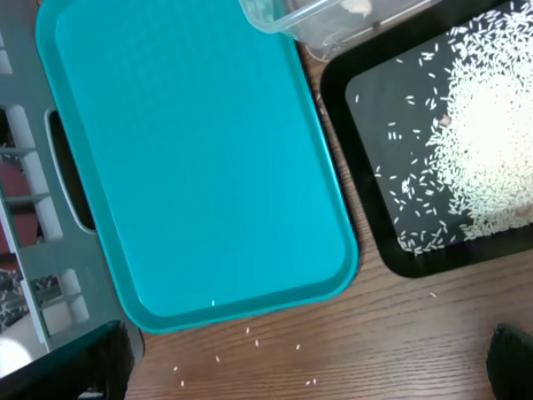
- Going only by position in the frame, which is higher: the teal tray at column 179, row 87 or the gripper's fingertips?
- the teal tray at column 179, row 87
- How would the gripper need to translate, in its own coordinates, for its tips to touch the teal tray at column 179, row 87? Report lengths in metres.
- left: 0.138 m; up: 0.021 m; forward: 0.336 m
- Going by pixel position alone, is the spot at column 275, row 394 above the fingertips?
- no
